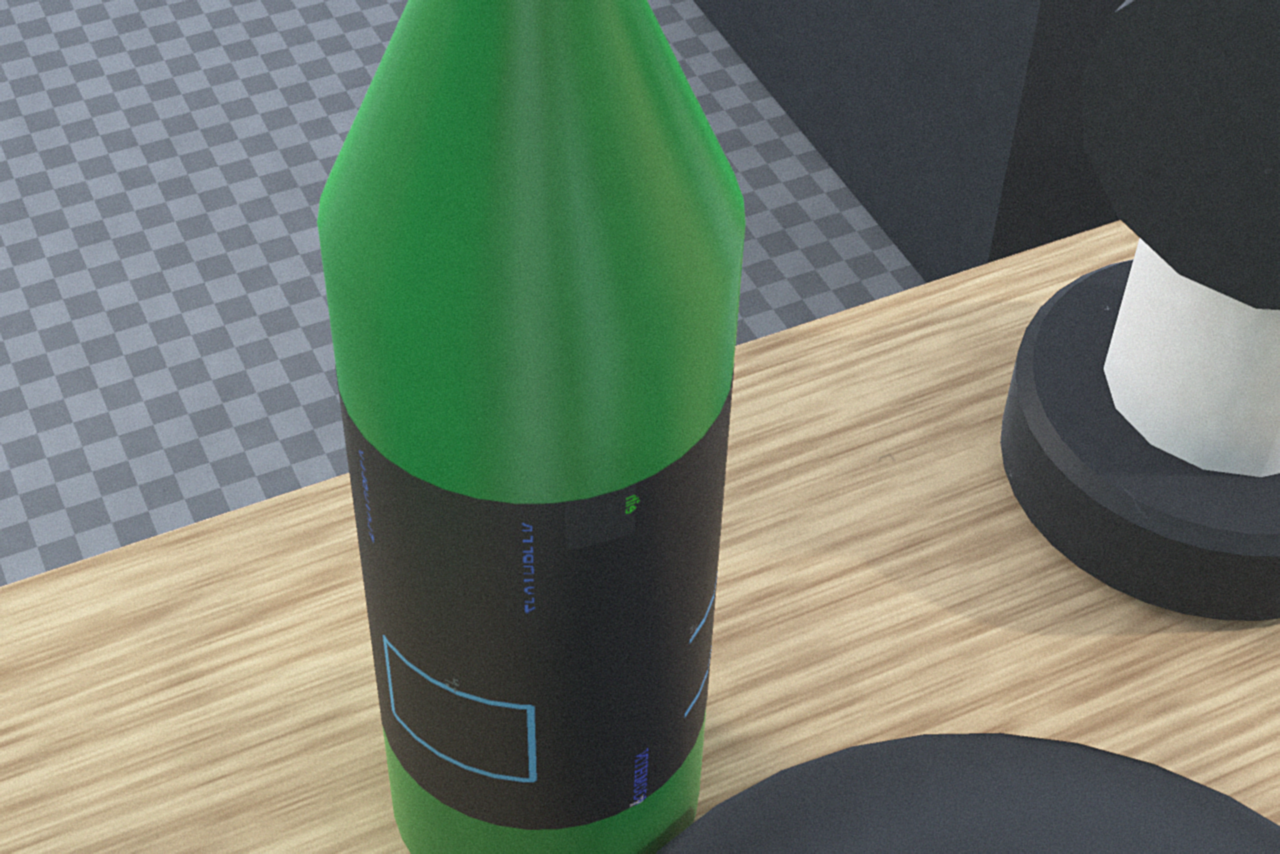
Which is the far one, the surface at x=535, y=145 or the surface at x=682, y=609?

The surface at x=682, y=609

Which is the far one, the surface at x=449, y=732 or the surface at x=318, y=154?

The surface at x=318, y=154

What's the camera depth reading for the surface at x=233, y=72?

1.71 m

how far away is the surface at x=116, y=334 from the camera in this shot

1.49 m

